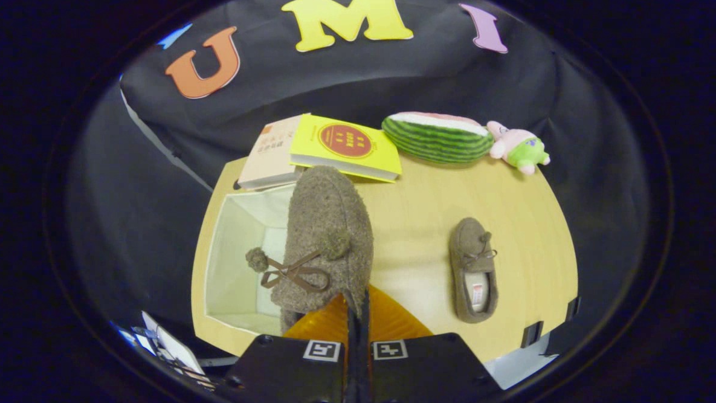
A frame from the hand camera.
Query: In this picture, how far from the camera is the watermelon plush at x=437, y=138 (cm)? Leave out the unit.
Result: 39.9
Query: In this picture, how far from the camera is the wooden table at x=423, y=207 (cm)? Leave out the unit.
Result: 42.4
Query: In this picture, how far from the camera is the open white storage box at x=230, y=255 (cm)? Leave out the unit.
Result: 31.2
Query: In this picture, how far from the camera is the brown fuzzy shoe at x=325, y=231 (cm)? Leave out the unit.
Result: 13.6
Query: In this picture, how far from the camera is point x=373, y=202 (cm)? Leave out the unit.
Result: 45.4
